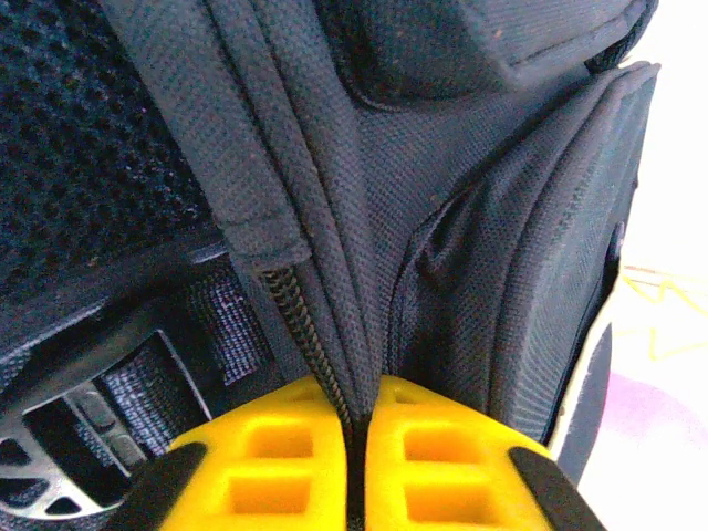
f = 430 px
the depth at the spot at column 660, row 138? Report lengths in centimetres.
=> 45.8 centimetres, roughly.
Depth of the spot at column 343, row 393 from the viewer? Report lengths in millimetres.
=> Around 75 millimetres.
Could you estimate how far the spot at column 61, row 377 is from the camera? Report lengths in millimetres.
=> I'd estimate 85 millimetres.
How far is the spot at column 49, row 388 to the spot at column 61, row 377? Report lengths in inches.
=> They're about 0.1 inches apart.
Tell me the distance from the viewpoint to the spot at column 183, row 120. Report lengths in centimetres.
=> It's roughly 6.0 centimetres from the lens.
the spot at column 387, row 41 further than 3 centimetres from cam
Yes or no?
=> Yes
